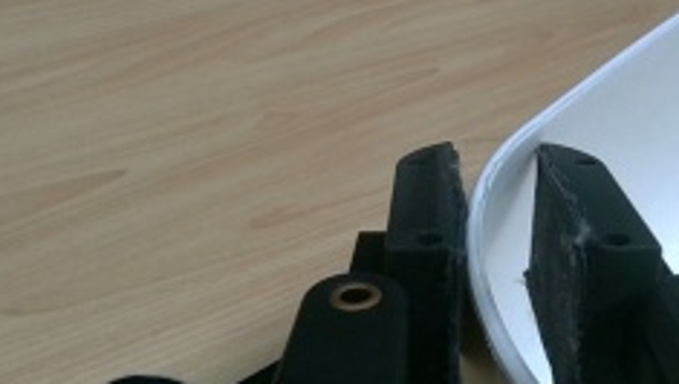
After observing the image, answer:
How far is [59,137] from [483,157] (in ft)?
0.647

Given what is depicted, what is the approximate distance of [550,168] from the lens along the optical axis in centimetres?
9.2

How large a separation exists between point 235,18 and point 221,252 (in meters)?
0.174

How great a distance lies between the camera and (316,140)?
1.023ft

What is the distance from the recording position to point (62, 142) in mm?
300

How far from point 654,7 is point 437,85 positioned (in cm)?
21.7

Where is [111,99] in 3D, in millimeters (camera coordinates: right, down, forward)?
(-108, -45, 322)

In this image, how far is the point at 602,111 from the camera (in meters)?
0.159

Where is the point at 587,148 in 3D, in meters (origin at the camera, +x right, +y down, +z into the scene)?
(0.067, -0.012, 0.162)

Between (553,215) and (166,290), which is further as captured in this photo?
(166,290)

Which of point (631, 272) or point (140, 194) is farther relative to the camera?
point (140, 194)

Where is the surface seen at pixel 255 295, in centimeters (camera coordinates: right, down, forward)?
(-3.1, 4.0, 24.8)

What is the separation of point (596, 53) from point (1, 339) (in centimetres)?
34.9

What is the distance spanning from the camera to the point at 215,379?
0.225 metres

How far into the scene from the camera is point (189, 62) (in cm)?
34.9

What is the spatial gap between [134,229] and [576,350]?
0.728 ft

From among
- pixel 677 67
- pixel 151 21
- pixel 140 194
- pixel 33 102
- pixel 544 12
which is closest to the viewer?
pixel 677 67

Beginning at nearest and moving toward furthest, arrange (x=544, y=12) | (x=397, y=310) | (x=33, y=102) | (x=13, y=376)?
1. (x=397, y=310)
2. (x=13, y=376)
3. (x=33, y=102)
4. (x=544, y=12)

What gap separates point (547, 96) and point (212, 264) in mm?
211

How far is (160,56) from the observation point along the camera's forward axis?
350 millimetres

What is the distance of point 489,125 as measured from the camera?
1.077 ft

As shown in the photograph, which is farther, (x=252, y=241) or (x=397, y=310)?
(x=252, y=241)

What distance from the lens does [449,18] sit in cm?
40.1
